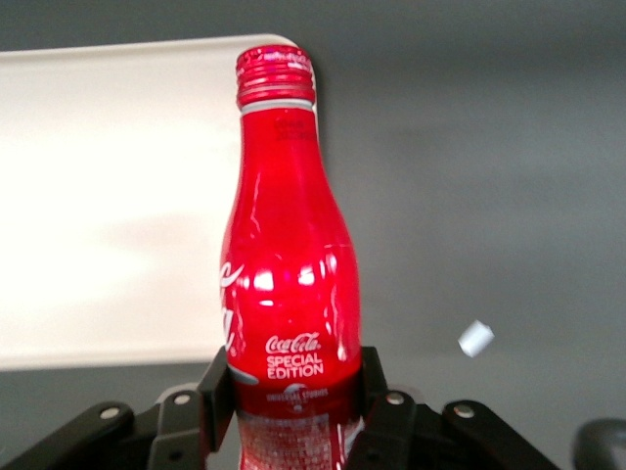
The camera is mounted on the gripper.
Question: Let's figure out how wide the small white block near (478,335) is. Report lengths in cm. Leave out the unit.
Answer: 3.2

